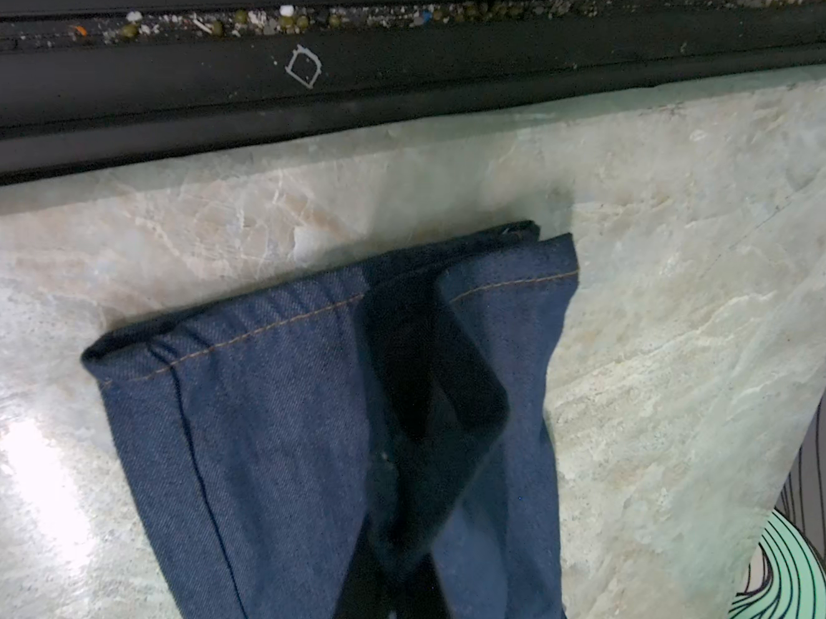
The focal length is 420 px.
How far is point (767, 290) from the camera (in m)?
0.267
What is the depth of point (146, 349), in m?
0.125
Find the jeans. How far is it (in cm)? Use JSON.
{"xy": [325, 412], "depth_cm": 15.5}
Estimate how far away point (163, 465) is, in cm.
14.0
